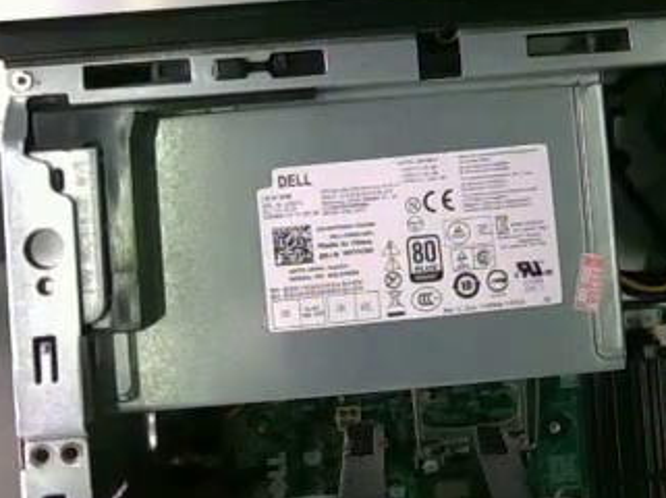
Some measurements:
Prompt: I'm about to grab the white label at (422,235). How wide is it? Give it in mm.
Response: Around 42 mm.

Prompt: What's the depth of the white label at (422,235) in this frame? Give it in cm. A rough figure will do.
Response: Around 22 cm.

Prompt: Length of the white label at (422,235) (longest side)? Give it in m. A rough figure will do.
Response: Around 0.08 m.

